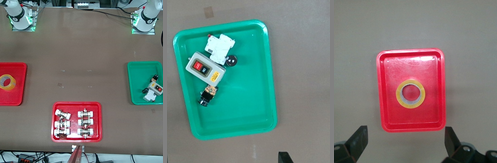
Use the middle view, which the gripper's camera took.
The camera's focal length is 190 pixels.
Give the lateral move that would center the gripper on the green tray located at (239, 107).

2.1 cm right, roughly.

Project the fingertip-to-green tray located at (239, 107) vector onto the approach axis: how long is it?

Approximately 41.8 cm.

